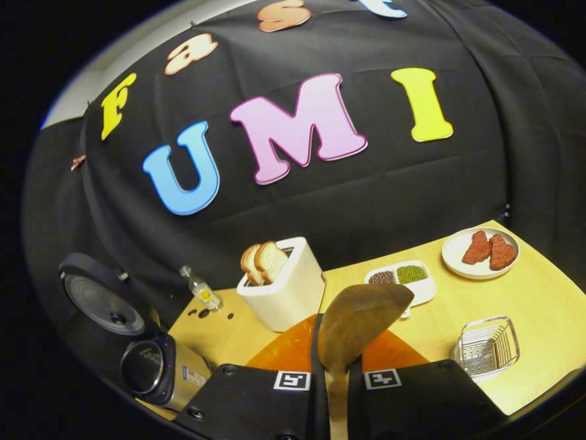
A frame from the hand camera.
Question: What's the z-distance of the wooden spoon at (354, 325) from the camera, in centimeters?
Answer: 7.6 centimeters

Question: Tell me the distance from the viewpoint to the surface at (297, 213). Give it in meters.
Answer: 0.656 meters

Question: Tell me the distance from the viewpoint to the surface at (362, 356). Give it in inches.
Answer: 3.0 inches

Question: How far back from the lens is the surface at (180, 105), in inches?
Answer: 22.0 inches

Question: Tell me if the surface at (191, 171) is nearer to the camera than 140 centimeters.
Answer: yep

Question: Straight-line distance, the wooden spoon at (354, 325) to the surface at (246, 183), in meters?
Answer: 0.615 meters

